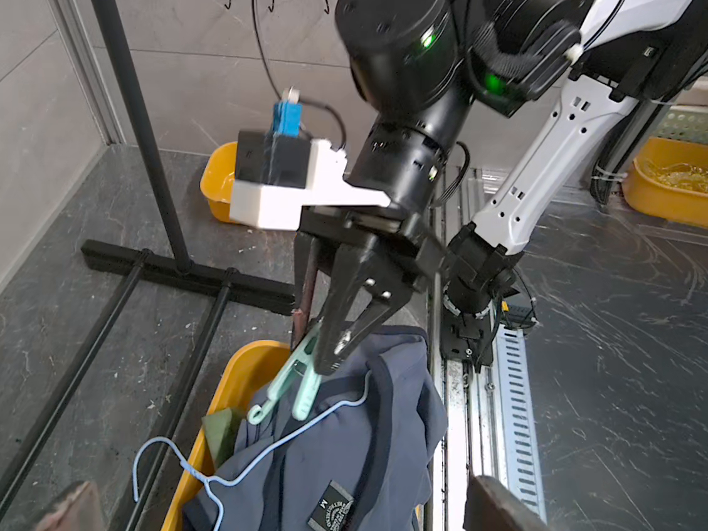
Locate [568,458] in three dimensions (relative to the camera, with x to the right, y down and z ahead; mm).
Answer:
(260, 227, 583)

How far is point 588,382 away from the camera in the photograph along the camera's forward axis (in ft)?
2.141

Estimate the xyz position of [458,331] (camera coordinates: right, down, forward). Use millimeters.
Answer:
(147, 91, 663)

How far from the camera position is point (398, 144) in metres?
0.286

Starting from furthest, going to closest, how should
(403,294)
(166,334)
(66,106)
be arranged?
1. (66,106)
2. (166,334)
3. (403,294)

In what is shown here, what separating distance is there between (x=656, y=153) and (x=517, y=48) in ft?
2.531

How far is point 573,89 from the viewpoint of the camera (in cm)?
49.9

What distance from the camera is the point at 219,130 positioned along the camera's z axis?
90.2cm

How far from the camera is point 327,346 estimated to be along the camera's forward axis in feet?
0.870

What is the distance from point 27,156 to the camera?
67.7 cm

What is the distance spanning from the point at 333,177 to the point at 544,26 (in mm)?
170

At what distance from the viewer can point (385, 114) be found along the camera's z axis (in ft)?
0.909

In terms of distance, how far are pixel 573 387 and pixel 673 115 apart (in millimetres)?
571

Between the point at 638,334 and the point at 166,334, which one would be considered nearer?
the point at 166,334

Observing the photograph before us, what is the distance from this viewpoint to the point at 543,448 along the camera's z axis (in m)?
0.587

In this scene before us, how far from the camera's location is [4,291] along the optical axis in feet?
2.036

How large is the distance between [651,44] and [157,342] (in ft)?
2.172

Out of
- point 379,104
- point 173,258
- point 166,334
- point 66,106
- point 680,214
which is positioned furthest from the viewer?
point 680,214

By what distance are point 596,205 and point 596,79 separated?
1.461ft

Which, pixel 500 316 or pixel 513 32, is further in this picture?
pixel 500 316

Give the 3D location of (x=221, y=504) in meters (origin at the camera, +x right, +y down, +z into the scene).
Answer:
(-0.126, 0.210, 0.376)

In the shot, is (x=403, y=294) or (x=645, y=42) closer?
(x=403, y=294)

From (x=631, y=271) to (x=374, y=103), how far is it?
0.684m
